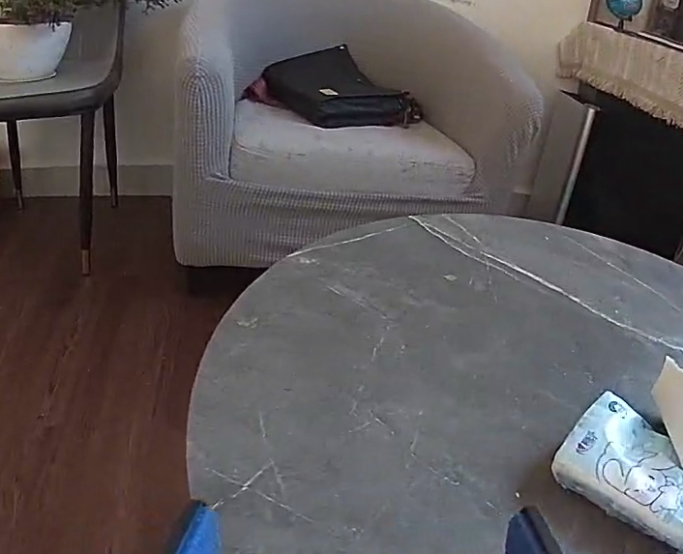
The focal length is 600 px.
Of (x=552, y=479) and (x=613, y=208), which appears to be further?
(x=613, y=208)

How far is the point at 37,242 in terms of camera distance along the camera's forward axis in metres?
1.419

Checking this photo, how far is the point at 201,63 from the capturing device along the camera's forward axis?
94.9cm

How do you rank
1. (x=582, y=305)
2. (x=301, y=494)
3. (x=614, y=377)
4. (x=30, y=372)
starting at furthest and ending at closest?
(x=30, y=372), (x=582, y=305), (x=614, y=377), (x=301, y=494)

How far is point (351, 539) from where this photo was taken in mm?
195

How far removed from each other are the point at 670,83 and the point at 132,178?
147.5cm

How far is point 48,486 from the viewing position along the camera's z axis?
77.9cm

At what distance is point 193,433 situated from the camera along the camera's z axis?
0.230 metres

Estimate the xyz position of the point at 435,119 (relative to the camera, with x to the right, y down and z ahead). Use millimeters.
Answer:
(212, -365, 1321)

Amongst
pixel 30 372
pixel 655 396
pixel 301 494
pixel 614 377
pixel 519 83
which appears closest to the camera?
pixel 301 494

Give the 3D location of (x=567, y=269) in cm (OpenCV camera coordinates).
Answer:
(16.6, -0.9, 41.8)

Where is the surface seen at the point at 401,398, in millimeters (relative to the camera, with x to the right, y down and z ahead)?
(28, 55, 267)

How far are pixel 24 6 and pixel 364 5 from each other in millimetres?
827

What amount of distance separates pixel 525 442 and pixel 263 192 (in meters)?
0.906

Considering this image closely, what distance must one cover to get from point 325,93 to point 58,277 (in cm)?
73.4

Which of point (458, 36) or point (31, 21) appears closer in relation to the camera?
point (31, 21)

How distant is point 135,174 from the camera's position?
5.483 ft

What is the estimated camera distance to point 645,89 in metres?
1.310

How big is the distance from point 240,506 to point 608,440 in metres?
0.151

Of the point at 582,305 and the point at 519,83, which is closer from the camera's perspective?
the point at 582,305

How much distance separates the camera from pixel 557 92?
1649mm

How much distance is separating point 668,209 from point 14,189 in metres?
1.948

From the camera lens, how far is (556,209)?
1.657m
